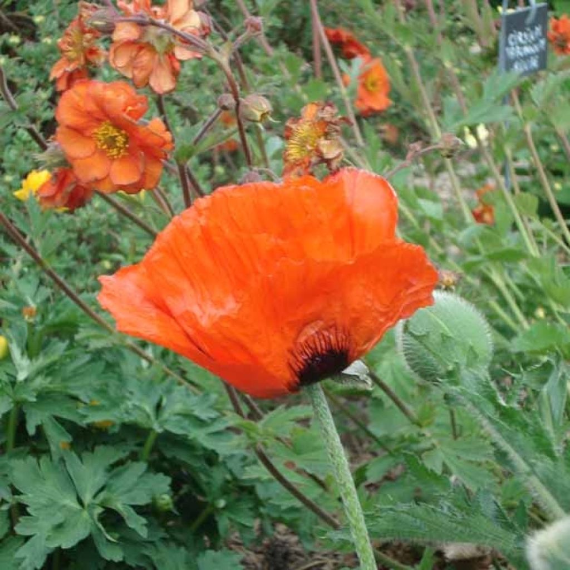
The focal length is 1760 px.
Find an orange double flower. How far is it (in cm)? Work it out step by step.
Pixel: (111, 137)
Endpoints: (68, 91), (156, 185)
Size in pixels = √((156 - 68)² + (185 - 91)²) = 129 px
Physical size ≈ 4.8 cm
Depth = focal length × physical size / size in pixels = 1760 × 4.8 / 129 = 65.5 cm
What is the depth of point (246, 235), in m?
0.444
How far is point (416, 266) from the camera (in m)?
0.451
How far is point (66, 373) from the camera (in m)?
0.709
